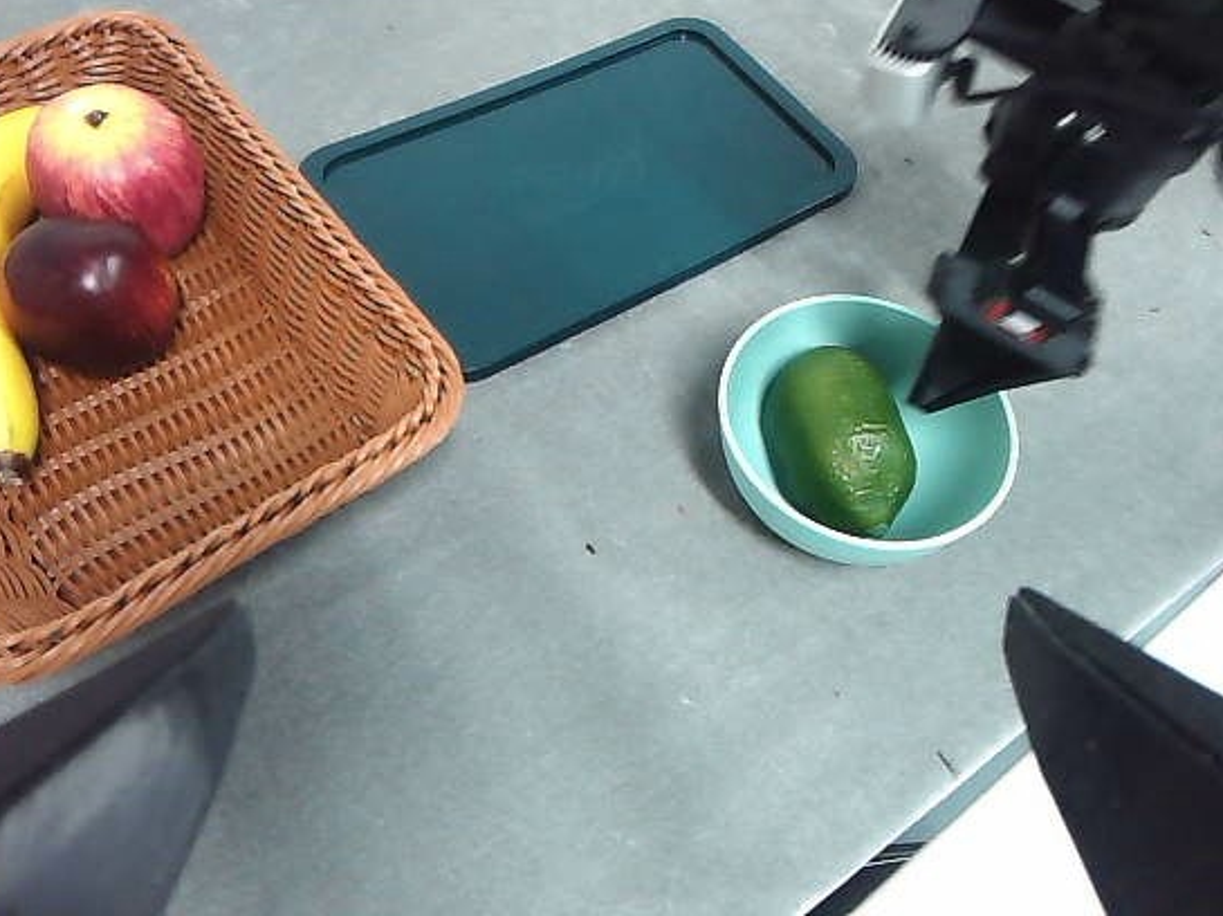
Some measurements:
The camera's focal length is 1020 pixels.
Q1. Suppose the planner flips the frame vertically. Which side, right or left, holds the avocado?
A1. Right

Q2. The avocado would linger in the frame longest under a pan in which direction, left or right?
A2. Right

